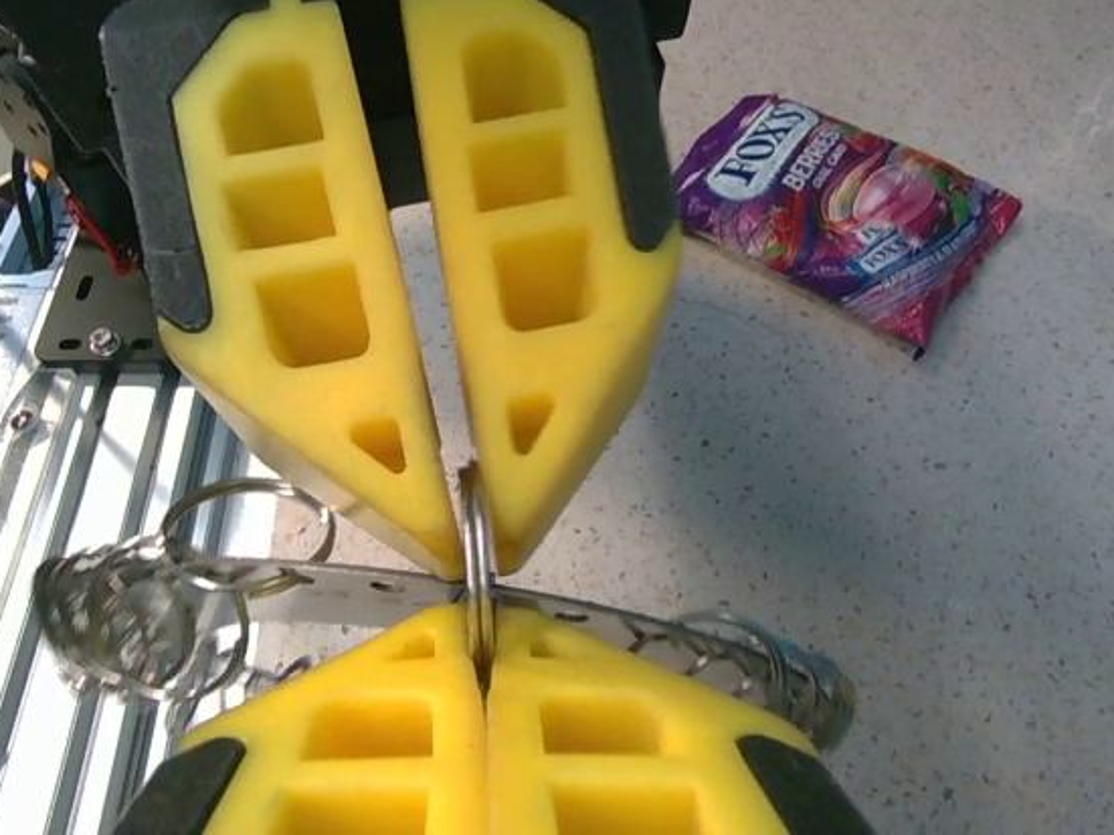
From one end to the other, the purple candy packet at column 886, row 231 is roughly 16.2 centimetres.
